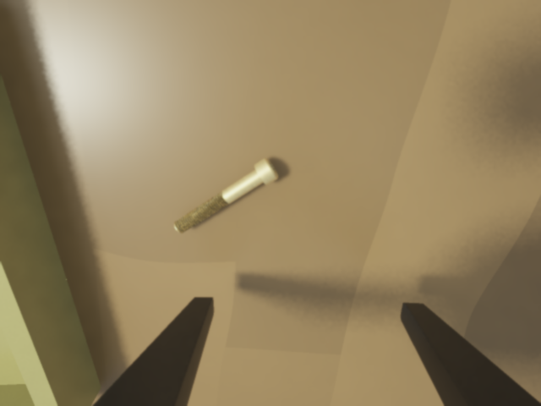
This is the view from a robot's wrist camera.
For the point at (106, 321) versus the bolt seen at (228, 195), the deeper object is the point at (106, 321).
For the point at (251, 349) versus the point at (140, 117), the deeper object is the point at (251, 349).
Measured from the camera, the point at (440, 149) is 101 mm away.
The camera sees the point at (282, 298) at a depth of 120 mm.
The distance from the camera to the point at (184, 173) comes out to 102 mm.
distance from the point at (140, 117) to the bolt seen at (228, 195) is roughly 37 mm
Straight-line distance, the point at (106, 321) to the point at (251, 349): 60 mm.
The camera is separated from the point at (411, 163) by 102 mm.
